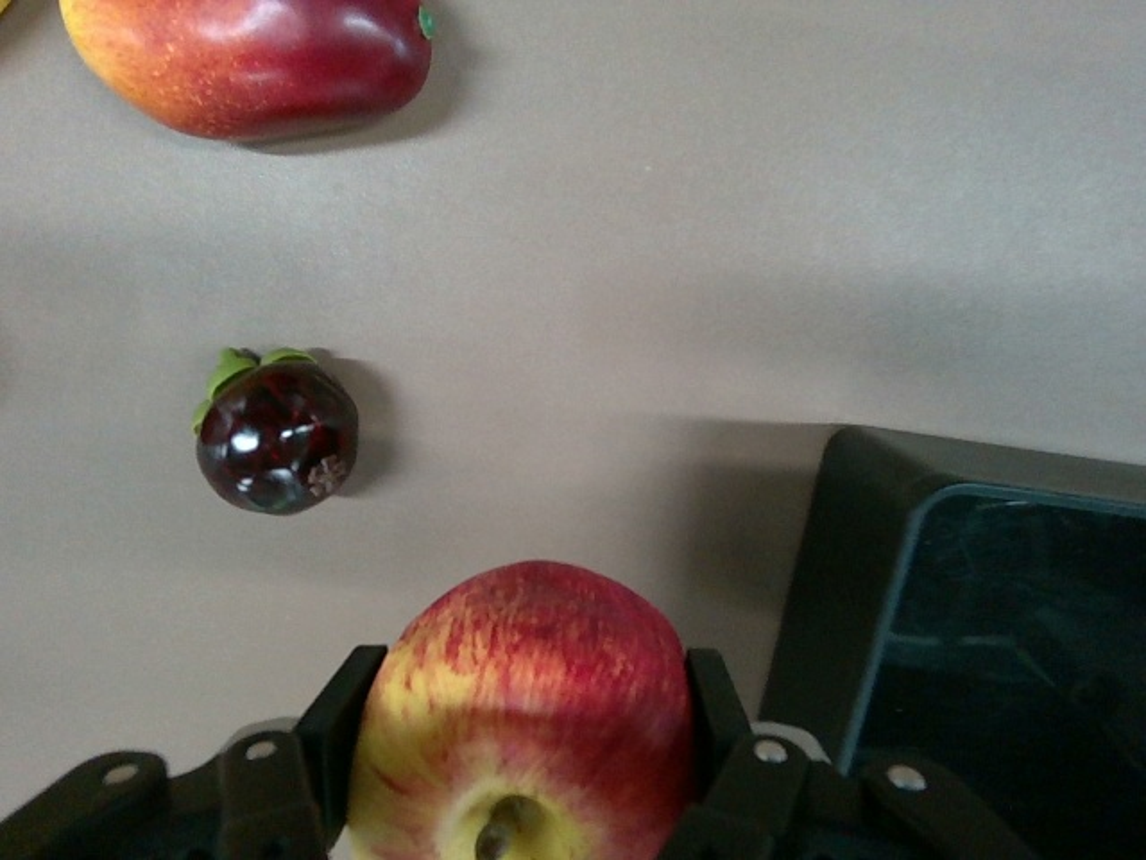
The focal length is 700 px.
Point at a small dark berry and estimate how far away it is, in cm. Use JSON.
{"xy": [274, 436], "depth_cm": 25.1}
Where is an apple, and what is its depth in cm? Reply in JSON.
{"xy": [523, 710], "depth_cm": 11.5}
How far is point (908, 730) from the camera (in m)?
0.333
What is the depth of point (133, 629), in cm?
33.3
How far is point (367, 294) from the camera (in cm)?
28.7
